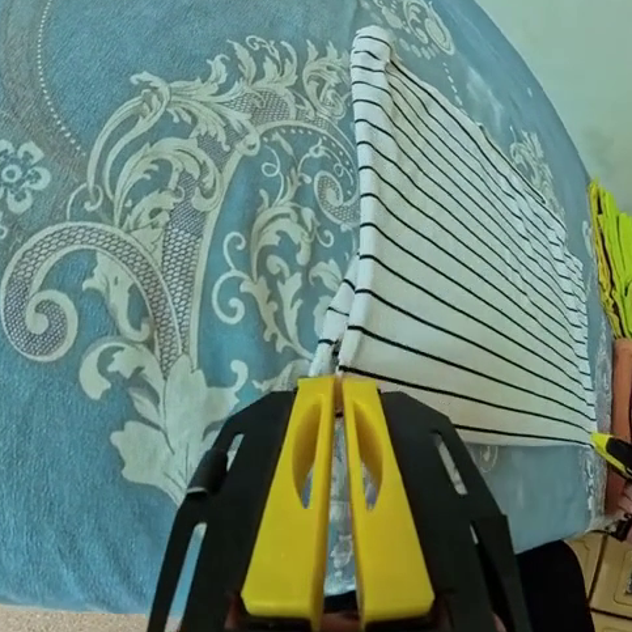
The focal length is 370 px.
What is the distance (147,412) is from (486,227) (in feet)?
1.928

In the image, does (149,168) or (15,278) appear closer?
(15,278)

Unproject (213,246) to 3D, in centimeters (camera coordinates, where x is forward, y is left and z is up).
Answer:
(31.1, 8.7, 6.1)

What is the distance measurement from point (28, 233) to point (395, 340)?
0.366 meters

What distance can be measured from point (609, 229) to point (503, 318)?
1203mm

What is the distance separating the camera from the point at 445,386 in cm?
45.7

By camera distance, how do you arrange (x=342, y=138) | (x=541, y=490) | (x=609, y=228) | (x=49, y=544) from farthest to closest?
1. (x=609, y=228)
2. (x=541, y=490)
3. (x=342, y=138)
4. (x=49, y=544)

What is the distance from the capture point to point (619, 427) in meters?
1.063

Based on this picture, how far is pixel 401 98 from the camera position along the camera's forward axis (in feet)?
1.617

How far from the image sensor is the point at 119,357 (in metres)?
0.247

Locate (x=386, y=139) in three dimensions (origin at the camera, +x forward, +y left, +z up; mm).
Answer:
(459, -89, 236)

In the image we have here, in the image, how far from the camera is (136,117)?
0.289m

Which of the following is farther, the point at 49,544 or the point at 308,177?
the point at 308,177

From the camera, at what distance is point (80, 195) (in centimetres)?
25.1

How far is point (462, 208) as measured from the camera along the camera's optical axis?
0.555 meters

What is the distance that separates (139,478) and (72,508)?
0.054 metres

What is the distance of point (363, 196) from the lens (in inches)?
16.81

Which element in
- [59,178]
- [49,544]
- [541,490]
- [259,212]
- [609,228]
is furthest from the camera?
[609,228]

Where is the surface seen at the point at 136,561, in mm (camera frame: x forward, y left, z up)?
(211, 137, -173)

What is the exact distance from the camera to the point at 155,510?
0.230 metres

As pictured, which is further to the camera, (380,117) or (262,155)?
(380,117)

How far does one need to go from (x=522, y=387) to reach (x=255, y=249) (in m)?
0.546

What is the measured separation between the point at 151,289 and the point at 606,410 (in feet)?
4.843
